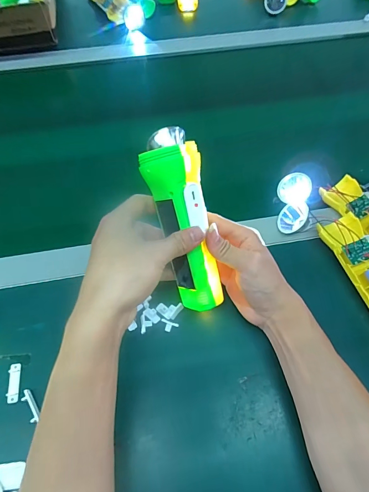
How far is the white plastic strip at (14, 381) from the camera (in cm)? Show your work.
Edge pixels: (15, 363), (11, 404)
Real size ≈ 4.1 cm
Size in the image = sqrt((15 - 11)^2 + (404 - 363)^2) = 41 px
Focal length ≈ 320 px
Distance = focal length * real size / size in the image = 320 * 4.1 / 41 = 32.0 cm
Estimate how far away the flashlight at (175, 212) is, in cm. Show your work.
Edge pixels: (163, 127), (195, 311)
Real size ≈ 18.3 cm
Size in the image = sqrt((195 - 163)^2 + (311 - 127)^2) = 187 px
Distance = focal length * real size / size in the image = 320 * 18.3 / 187 = 31.3 cm
